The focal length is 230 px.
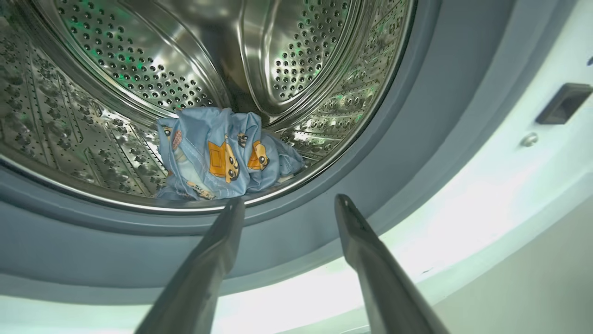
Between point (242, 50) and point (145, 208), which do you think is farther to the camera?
point (242, 50)

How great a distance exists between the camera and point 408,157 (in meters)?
0.130

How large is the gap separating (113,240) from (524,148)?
0.895ft

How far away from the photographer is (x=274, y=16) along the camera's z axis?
0.342 m

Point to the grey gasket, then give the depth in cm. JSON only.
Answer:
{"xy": [416, 139], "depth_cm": 12.5}

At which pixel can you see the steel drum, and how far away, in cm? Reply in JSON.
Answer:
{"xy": [297, 55], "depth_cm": 38.4}

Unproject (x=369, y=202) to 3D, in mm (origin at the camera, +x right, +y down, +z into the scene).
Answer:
(52, 28, 154)

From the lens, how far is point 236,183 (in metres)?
0.254

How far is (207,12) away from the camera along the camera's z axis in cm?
32.4

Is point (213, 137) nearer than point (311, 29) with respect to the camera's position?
Yes

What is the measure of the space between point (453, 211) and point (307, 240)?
4.00 inches

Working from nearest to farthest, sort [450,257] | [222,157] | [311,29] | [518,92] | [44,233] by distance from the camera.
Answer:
1. [518,92]
2. [44,233]
3. [450,257]
4. [222,157]
5. [311,29]

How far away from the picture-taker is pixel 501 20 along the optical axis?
0.076 m

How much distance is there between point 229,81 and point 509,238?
409 mm

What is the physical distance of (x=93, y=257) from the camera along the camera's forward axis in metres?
0.154

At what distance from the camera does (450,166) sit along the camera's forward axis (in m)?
0.109

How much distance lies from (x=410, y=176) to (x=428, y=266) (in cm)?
11.1

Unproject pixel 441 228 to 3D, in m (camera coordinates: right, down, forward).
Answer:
(0.104, 0.046, 0.157)

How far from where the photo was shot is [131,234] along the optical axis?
7.12 inches
